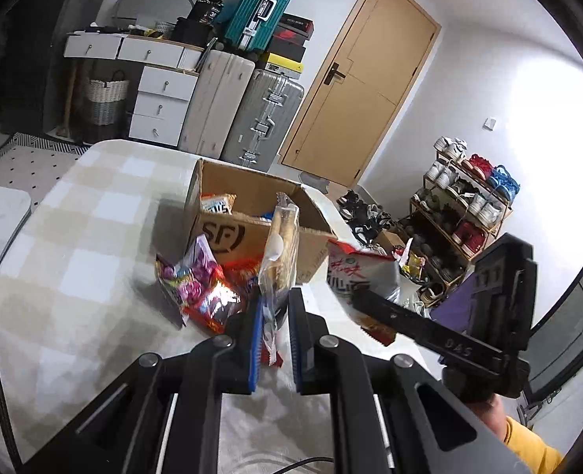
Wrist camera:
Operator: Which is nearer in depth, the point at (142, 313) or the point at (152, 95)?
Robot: The point at (142, 313)
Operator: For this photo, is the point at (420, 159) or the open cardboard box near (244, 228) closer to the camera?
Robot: The open cardboard box near (244, 228)
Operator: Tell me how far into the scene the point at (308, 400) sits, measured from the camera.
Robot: 23.9 cm
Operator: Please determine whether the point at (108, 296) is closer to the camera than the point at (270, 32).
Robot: Yep
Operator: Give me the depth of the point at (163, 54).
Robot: 103.4 cm
